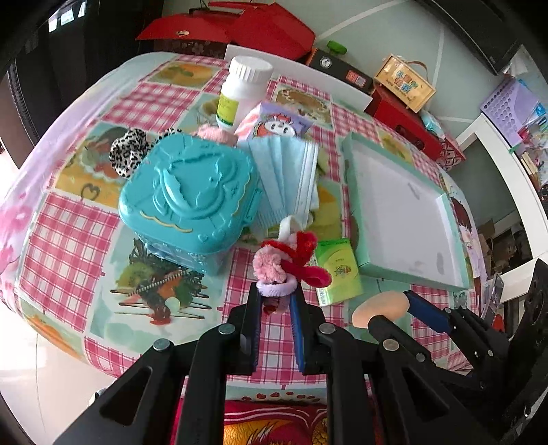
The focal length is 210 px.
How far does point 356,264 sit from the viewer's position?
201 mm

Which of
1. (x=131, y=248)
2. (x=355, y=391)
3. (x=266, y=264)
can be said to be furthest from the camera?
(x=131, y=248)

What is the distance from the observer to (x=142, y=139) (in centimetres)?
17.1

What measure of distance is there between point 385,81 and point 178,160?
2.543 feet

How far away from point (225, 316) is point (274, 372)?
0.211ft

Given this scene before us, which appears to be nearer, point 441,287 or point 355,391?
point 355,391

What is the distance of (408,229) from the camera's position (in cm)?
28.6

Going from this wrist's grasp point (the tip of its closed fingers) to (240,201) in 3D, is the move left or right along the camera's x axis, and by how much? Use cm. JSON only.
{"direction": "left", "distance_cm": 1.8}

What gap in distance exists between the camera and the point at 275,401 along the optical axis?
14.3 centimetres

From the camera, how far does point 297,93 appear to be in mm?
353

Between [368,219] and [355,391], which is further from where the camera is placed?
[368,219]

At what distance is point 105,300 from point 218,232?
0.134 m

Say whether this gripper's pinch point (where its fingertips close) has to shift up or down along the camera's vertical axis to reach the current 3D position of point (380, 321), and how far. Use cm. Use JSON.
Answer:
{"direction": "down", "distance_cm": 2.6}

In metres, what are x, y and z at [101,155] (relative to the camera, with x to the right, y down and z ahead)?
(-0.205, -0.096, 0.175)

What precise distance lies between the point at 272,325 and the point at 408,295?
0.408 ft

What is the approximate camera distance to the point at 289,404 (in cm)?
14.5

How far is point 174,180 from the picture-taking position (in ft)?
0.349

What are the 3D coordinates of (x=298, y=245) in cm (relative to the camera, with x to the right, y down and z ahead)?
(1.5, 0.6, 12.6)

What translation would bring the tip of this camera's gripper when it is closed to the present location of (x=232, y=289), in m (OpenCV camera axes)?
(-0.035, 0.013, 0.048)

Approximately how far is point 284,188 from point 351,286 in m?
0.113

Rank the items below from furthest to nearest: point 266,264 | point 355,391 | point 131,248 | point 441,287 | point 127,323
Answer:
point 441,287, point 131,248, point 127,323, point 266,264, point 355,391

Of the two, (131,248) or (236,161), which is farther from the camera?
(131,248)

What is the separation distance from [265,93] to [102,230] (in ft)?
0.781

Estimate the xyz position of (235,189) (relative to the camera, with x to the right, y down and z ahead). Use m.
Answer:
(-0.022, -0.027, 0.121)

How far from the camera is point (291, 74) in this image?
0.408 meters

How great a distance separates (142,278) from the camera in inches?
6.15

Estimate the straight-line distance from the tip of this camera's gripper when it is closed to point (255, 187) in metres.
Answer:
0.067
